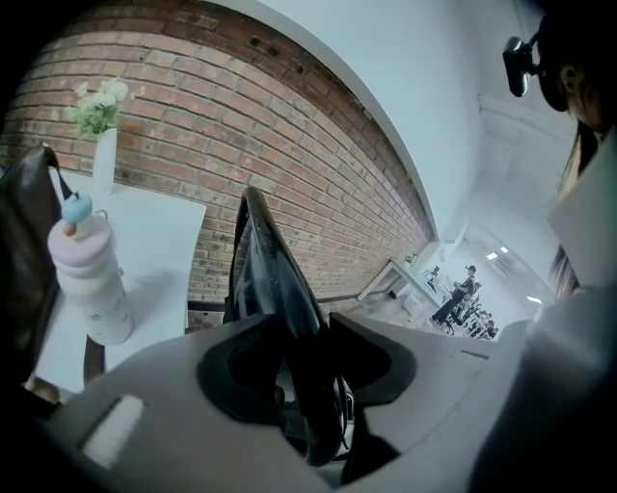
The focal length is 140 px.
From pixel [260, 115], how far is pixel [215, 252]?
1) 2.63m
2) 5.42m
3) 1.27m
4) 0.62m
4
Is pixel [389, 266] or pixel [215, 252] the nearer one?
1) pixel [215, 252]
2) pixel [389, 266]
1
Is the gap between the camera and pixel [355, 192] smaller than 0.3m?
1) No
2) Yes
1
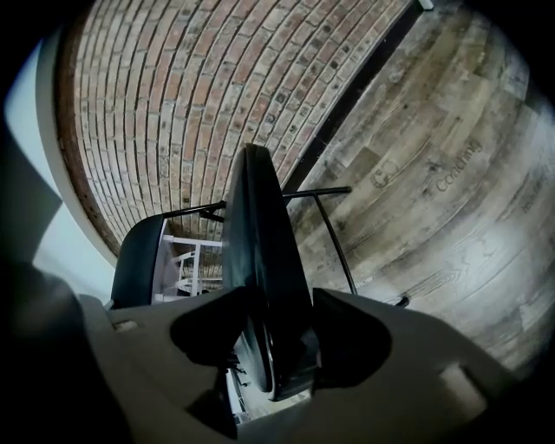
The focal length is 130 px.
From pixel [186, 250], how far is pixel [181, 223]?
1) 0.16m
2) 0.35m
2
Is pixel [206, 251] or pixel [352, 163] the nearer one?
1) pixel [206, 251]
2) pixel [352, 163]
2
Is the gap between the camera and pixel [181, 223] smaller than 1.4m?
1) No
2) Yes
2
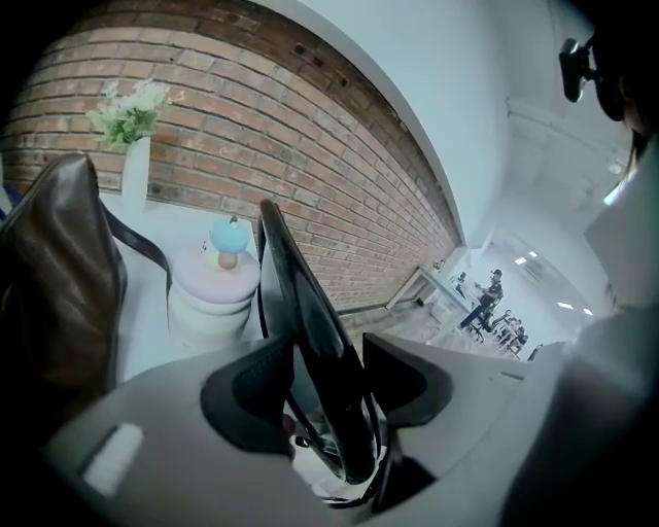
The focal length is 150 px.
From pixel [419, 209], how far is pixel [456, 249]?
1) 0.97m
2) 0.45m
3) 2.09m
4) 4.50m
3
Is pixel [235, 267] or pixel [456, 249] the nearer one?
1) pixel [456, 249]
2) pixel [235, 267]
2
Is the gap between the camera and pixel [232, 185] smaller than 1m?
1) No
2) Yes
2
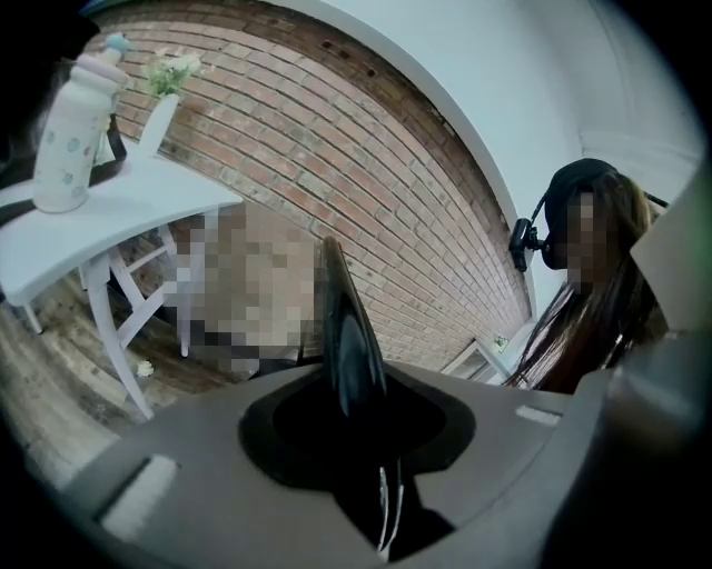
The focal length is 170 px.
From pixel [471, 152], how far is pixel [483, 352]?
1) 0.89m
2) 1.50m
2
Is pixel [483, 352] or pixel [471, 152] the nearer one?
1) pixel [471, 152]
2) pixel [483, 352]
1
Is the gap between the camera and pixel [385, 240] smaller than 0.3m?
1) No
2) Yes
1
